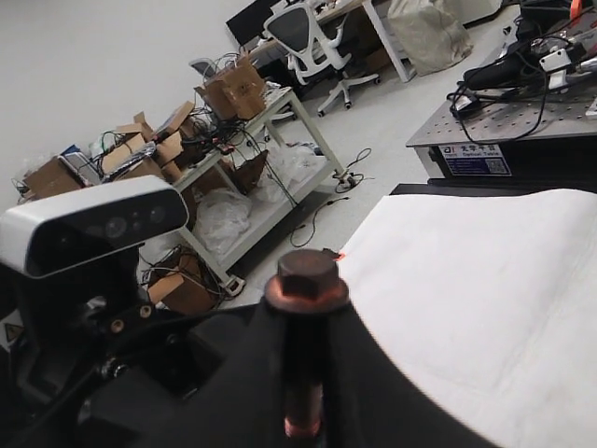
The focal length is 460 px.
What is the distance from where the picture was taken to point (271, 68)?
172.45 inches

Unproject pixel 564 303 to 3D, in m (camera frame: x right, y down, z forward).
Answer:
(0.279, 0.107, 0.488)

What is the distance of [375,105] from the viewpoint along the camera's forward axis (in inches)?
142.94

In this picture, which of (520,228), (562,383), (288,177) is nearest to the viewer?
(562,383)

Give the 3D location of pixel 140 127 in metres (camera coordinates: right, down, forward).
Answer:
(-1.002, -0.470, 2.816)

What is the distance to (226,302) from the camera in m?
2.51

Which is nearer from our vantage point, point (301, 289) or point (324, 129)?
point (301, 289)

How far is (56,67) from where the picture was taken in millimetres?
3642

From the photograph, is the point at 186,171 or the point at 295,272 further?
the point at 186,171

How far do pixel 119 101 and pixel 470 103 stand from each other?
145.04 inches

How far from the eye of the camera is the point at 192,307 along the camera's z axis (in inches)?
97.56

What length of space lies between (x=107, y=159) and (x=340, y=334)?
2.93 metres

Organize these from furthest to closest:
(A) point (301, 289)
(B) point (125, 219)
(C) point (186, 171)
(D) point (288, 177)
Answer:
(D) point (288, 177) → (C) point (186, 171) → (B) point (125, 219) → (A) point (301, 289)

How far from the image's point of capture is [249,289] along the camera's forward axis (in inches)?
96.58

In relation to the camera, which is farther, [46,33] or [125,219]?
[46,33]

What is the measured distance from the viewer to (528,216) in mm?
625

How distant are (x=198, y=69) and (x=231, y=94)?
176.0 centimetres

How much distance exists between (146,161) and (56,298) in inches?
85.33

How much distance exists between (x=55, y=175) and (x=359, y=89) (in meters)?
2.66

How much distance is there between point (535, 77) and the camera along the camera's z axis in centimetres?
73.5

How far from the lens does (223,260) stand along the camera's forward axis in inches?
98.93

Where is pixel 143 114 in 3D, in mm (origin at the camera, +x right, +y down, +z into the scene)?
(-1137, -635, 3253)

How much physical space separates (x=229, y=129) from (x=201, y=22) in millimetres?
2300
